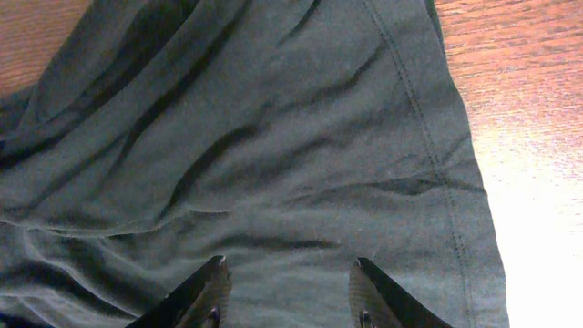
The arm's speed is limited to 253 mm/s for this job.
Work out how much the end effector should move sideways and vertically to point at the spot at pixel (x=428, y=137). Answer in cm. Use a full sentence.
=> In the plane normal to the approach direction, the tool must move to align with the spot at pixel (x=428, y=137) by 7.9 cm right and 1.5 cm up.
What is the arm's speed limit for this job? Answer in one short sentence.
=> The arm's speed limit is 253 mm/s.
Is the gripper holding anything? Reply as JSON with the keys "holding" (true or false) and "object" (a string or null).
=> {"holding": false, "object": null}
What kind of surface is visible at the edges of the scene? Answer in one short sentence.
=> It is a brown wooden surface.
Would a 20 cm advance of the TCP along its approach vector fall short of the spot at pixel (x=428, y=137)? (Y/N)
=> N
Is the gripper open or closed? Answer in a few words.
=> It is open.
